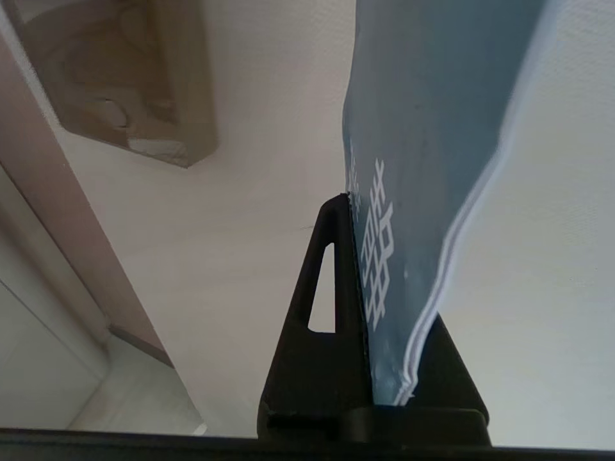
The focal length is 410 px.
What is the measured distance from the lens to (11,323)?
0.651m

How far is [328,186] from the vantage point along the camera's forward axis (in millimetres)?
220

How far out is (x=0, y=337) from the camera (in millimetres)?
639

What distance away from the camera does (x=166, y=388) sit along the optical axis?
3.034ft

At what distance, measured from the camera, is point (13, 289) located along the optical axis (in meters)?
0.634

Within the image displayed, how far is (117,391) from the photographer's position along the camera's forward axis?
3.032 ft

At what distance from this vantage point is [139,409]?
90.4 centimetres
